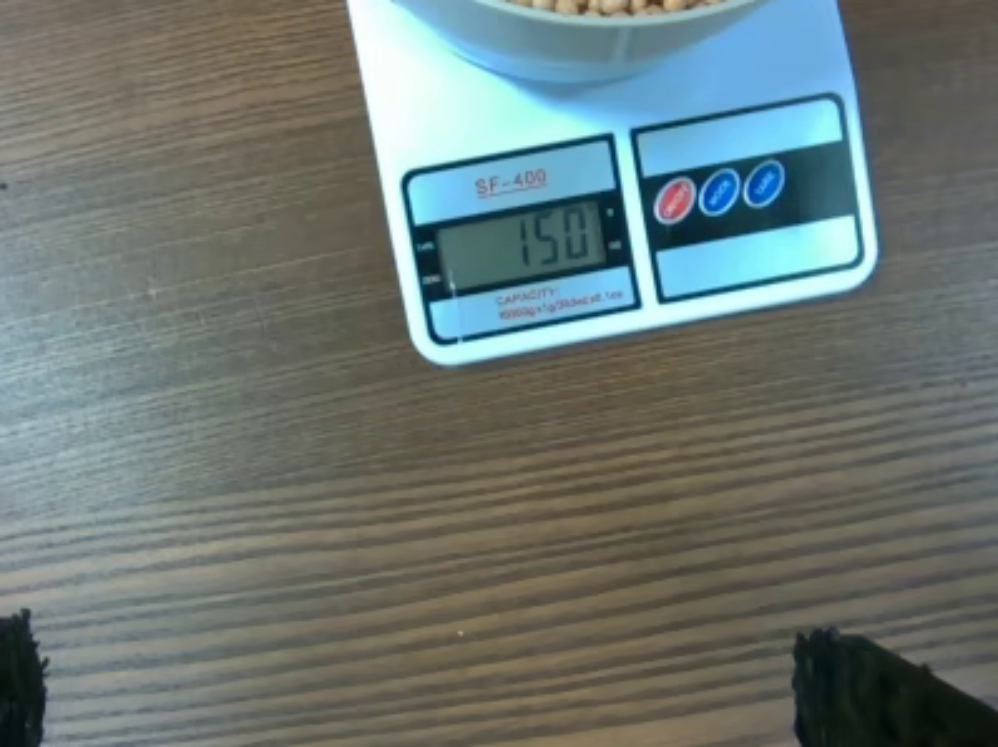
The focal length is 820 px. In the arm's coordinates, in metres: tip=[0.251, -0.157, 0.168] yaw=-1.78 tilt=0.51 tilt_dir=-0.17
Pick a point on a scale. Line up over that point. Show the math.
Scale: pixel (642, 212)
Going straight down, the gripper lands at: (446, 513)
Gap right in the image: about 0.060 m
Gap up in the image: about 0.097 m
Image right, in the arm's axes = (cos(yaw), sin(yaw)) = (cos(-1.78), sin(-1.78)) = (-0.208, -0.978)
Image up, in the arm's axes = (-sin(yaw), cos(yaw)) = (0.978, -0.208)
Move = gap right * image right + gap up * image up = 0.060 * (-0.208, -0.978) + 0.097 * (0.978, -0.208) = (0.082, -0.079) m
Goal = tip + move = (0.251, -0.157) + (0.082, -0.079) = (0.333, -0.236) m
Length of the move = sqrt(0.082^2 + (-0.079)^2) = 0.114 m
Already lined up (within 0.02 m)? 0.114 >= 0.02, so no
